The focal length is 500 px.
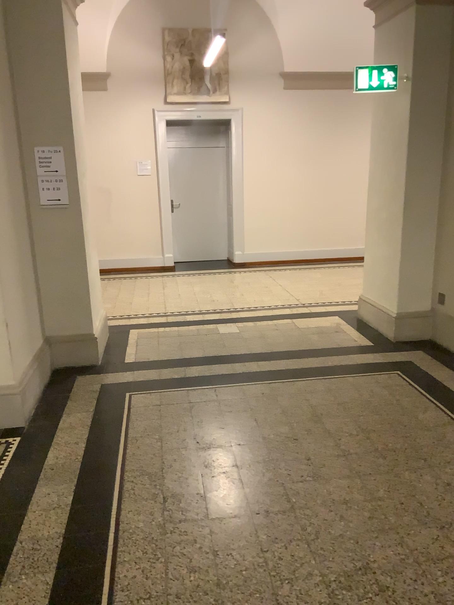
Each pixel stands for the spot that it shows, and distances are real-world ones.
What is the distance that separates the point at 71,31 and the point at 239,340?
113 inches

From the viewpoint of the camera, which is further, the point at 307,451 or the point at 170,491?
the point at 307,451

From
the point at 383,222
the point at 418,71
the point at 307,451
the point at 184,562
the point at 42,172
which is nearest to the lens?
the point at 184,562

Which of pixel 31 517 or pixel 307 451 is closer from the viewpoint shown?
pixel 31 517

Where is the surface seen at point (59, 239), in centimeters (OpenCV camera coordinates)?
(-131, -45, 392)

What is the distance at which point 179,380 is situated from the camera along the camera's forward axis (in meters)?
3.82

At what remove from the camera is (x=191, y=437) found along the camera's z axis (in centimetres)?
300

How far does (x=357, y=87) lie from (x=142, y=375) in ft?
9.85

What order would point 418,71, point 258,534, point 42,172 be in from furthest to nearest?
point 418,71
point 42,172
point 258,534

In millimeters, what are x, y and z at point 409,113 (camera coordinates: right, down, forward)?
(1536, -1532, 4211)

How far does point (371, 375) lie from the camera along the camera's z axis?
3.81 meters

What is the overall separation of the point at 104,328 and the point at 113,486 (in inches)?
101

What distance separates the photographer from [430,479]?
8.28 ft

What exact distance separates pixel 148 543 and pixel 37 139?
287cm

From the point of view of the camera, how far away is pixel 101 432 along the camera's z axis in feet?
10.1

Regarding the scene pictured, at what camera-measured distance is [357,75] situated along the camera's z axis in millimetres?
4254

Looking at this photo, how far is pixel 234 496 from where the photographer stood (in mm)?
2449

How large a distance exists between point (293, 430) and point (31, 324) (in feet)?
6.51

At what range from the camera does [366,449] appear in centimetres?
282

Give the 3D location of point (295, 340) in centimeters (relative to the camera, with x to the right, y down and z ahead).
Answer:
(64, 41, 461)

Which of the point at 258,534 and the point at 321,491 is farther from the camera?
the point at 321,491

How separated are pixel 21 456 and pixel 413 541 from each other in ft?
6.81

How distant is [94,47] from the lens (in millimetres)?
4566
